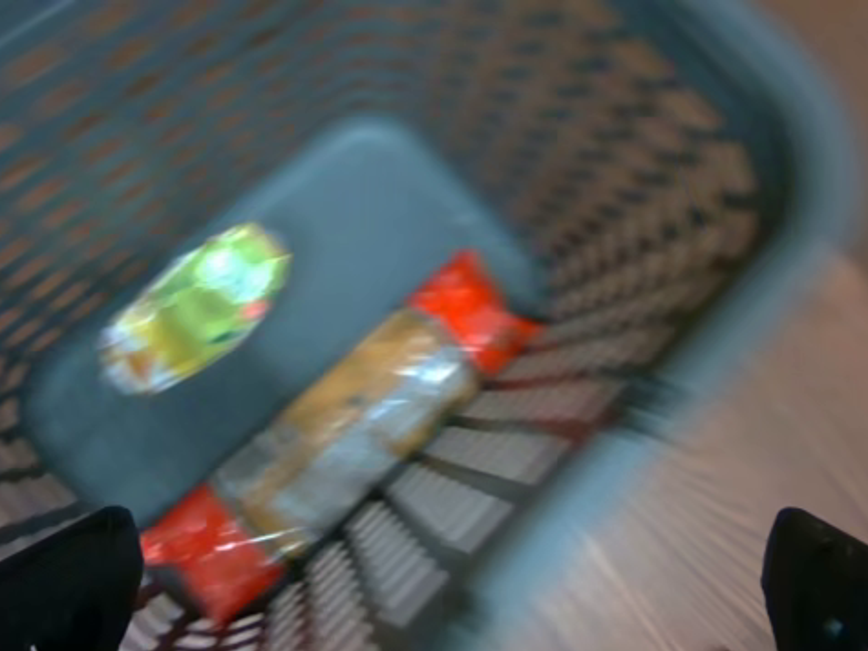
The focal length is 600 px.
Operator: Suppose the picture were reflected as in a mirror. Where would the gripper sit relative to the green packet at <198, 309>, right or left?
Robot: left
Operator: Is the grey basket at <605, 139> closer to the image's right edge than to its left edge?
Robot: yes
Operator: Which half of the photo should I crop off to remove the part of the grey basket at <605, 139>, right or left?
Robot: right
